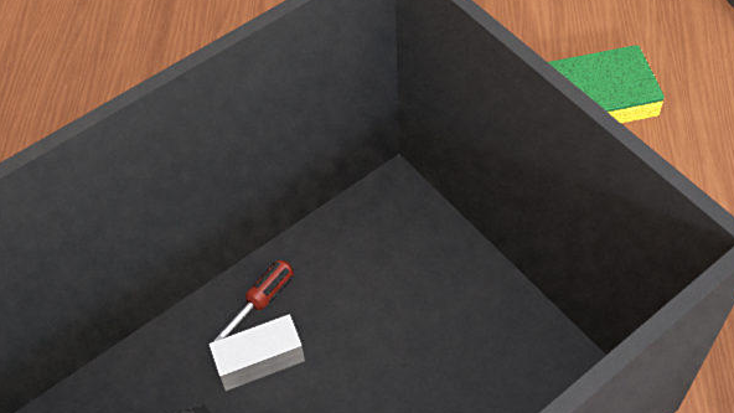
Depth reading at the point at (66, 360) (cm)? 71.9 cm
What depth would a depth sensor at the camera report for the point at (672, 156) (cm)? 81.9 cm
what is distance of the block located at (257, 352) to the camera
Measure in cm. 71.0 cm
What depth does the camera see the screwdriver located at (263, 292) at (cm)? 74.5 cm
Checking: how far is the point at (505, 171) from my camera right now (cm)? 69.2 cm
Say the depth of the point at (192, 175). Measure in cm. 67.0 cm
